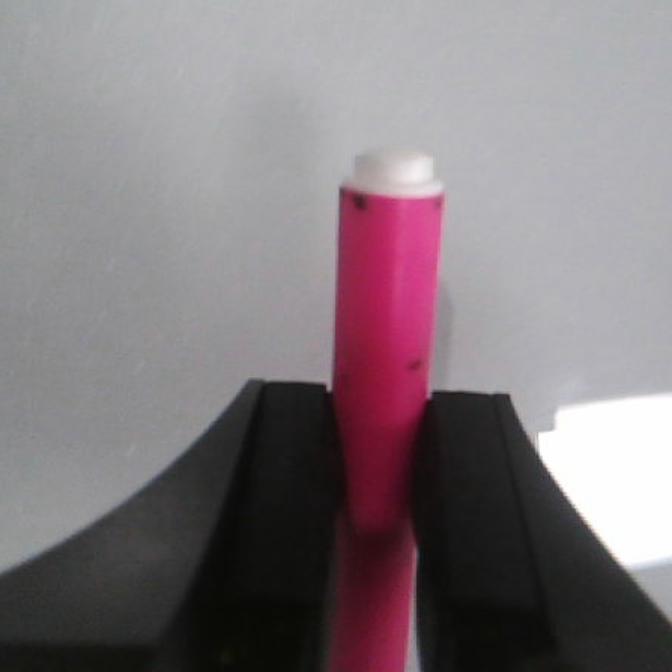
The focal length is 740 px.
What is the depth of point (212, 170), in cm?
15.4
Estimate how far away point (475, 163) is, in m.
0.159
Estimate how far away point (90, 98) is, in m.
0.151
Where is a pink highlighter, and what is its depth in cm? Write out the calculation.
Pixel: (388, 358)
Opposite edges: (335, 411), (421, 414)
Apparent size = √((421 - 335)² + (414 - 411)²) = 86 px
Actual size ≈ 1.2 cm
Depth = focal length × actual size / apparent size = 740 × 1.2 / 86 = 10.3 cm
